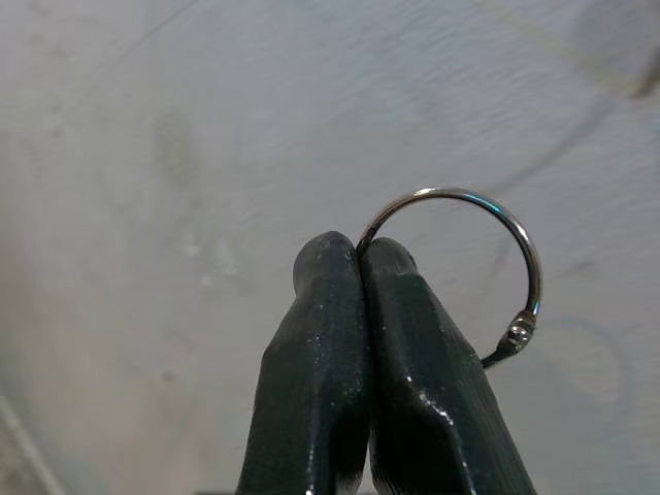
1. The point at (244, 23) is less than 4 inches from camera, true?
no
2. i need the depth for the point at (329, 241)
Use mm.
93
